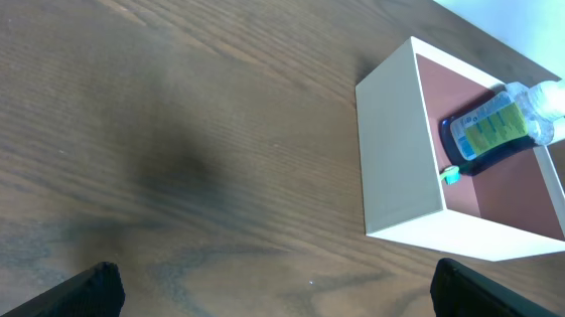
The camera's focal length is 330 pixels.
Must the jaws be moved left so they line up with the bottle at pixel (507, 126)? (yes/no)
No.
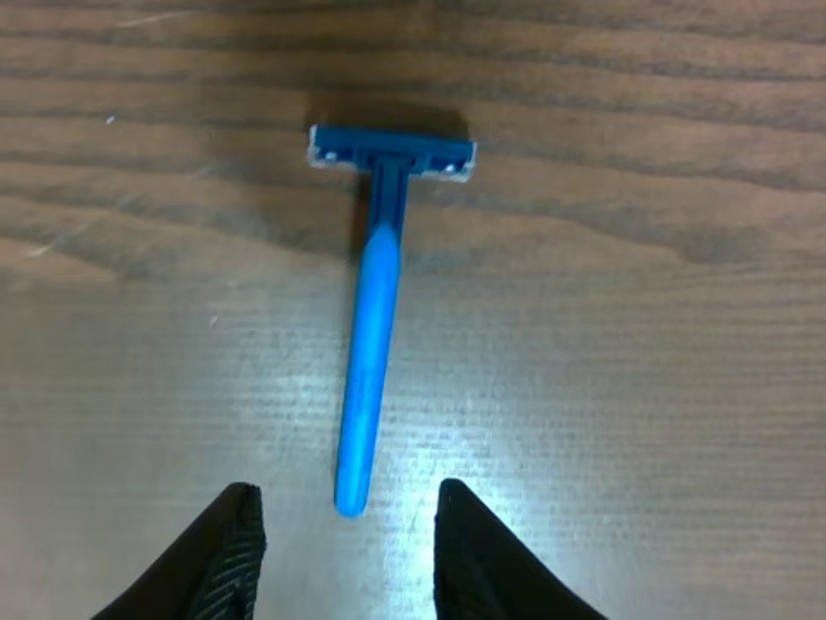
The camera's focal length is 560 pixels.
Must the jaws be moved left so they line up with the blue plastic razor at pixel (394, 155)? (yes/no)
No.
